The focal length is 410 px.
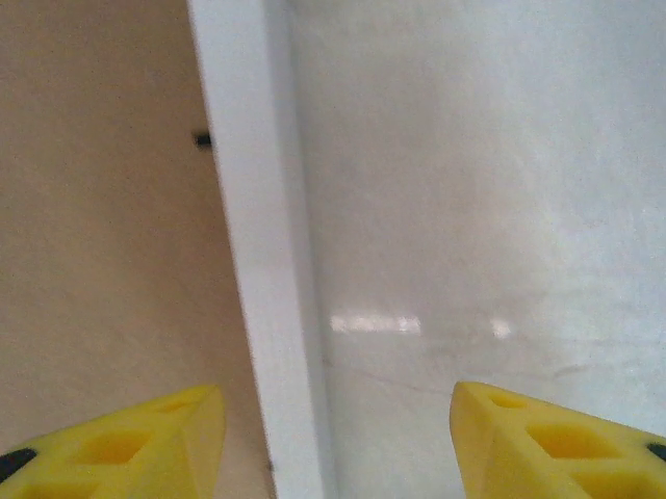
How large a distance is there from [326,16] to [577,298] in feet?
0.39

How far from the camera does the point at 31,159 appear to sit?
14.4 cm

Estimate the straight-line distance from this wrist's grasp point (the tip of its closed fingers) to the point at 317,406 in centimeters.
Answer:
6.5

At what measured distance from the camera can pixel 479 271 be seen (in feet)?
0.45

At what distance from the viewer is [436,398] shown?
15.7 centimetres

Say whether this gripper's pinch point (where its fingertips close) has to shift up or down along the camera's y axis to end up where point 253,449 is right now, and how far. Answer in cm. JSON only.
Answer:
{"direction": "down", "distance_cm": 5.3}

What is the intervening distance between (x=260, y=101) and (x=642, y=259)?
12.7cm

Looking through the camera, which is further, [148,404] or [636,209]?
[636,209]

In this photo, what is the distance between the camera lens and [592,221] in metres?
0.13

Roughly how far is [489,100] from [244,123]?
7.1 cm

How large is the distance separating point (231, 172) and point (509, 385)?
0.12m

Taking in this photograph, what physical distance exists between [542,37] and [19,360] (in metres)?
0.23

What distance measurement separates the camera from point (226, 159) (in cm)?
11.4

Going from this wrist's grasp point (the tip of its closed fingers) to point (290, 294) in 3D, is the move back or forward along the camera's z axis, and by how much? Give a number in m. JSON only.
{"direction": "forward", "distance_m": 0.038}

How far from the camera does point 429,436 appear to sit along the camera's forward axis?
0.539 feet

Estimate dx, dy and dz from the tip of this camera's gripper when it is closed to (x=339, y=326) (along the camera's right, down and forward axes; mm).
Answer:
(3, -7, 59)

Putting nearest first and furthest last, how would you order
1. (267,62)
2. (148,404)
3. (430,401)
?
(148,404) < (267,62) < (430,401)

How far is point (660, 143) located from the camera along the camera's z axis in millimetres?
117

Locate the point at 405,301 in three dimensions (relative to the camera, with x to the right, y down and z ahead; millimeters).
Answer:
(27, 18, 145)

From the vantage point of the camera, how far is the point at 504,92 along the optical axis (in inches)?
4.61

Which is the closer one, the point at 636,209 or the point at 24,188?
the point at 636,209

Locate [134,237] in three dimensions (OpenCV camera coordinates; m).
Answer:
(-0.071, -0.005, 0.149)

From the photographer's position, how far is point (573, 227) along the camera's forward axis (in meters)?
0.13

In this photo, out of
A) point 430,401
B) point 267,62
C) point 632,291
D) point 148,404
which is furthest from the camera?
point 430,401

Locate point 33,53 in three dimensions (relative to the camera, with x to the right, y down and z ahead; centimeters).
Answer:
(-9.5, -6.4, 13.1)

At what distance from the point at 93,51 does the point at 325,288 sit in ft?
0.35

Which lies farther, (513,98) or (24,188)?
(24,188)
